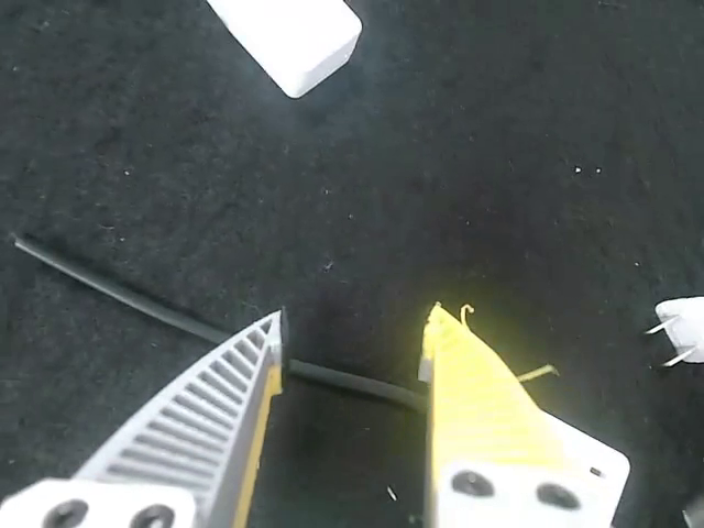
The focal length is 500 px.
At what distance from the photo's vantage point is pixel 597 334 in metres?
0.177

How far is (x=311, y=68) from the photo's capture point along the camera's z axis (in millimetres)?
153

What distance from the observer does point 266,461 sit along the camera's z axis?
142 mm

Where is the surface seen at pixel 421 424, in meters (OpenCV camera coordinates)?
(0.025, 0.052, 0.155)

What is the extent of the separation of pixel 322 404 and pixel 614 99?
0.543 ft

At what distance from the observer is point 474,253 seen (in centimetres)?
17.2

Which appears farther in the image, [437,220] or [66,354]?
[437,220]

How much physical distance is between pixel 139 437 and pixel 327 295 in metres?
0.079

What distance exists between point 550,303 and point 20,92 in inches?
7.09

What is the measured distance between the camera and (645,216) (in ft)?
0.632

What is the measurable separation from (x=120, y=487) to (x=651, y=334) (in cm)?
18.2

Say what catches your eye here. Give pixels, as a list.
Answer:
- thin black cord (133, 295)

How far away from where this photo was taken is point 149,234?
0.479 ft

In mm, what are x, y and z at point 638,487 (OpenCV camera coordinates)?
(100, 78, 168)

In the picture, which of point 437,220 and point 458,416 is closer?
point 458,416

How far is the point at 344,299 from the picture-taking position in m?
0.157

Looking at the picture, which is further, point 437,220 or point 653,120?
point 653,120

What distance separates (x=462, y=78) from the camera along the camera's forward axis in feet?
0.609
